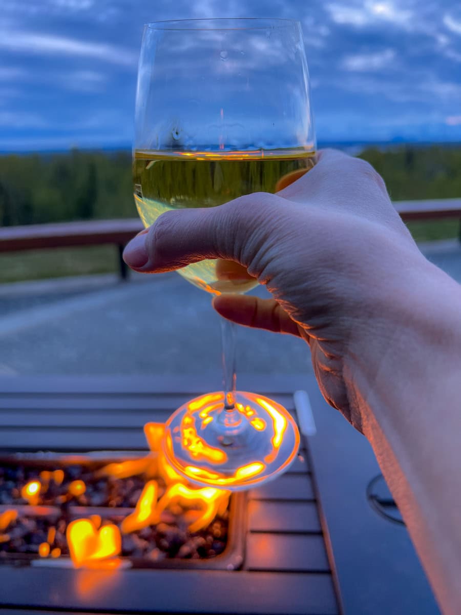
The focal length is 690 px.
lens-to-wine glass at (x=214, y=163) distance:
11.4 inches
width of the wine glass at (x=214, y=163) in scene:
3.1 inches
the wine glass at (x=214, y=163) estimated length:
8.1 inches
